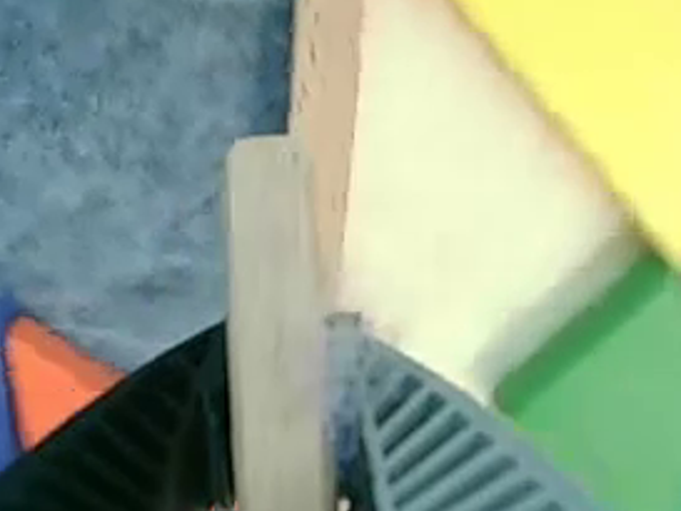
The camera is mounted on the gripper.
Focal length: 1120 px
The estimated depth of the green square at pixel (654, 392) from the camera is 17.5 cm.
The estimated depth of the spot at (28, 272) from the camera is 17.5 cm.
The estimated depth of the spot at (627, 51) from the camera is 15.4 cm.
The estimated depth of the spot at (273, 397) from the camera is 11.3 cm.
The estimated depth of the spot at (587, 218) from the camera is 17.1 cm.
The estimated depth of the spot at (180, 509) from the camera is 10.7 cm.
